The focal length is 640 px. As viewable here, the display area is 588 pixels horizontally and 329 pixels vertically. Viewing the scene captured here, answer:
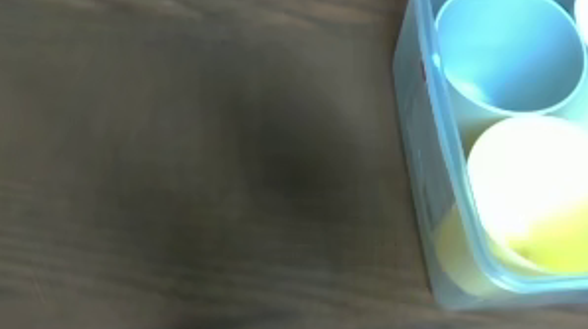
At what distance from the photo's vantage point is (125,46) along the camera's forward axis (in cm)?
39.1

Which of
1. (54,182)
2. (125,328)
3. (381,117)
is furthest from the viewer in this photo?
(381,117)

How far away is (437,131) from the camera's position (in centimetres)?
28.3

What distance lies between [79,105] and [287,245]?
0.146m

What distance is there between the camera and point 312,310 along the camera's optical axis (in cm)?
33.6

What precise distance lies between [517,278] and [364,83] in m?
0.178

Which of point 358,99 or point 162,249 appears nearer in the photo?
point 162,249

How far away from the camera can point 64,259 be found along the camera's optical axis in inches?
13.18

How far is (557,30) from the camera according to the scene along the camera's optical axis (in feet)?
1.057

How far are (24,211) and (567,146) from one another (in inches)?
10.89

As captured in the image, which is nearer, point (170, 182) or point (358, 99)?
point (170, 182)

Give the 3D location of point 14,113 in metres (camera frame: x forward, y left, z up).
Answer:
(0.366, 0.161, 0.030)

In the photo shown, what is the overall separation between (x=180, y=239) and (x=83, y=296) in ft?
0.186

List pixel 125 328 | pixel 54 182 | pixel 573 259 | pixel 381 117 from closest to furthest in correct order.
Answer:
pixel 573 259 → pixel 125 328 → pixel 54 182 → pixel 381 117

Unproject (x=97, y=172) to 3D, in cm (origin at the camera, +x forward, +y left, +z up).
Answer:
(35.6, 10.9, -0.4)

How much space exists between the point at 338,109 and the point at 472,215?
0.147 metres

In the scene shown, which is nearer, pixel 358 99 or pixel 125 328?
pixel 125 328

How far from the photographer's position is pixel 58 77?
0.378 metres

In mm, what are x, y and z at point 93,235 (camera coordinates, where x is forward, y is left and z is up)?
(341, 107, -38)

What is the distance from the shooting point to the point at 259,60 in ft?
1.301

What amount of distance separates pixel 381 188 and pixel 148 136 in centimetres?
13.7

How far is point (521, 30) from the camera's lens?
337 millimetres

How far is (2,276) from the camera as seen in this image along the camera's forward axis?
0.328m
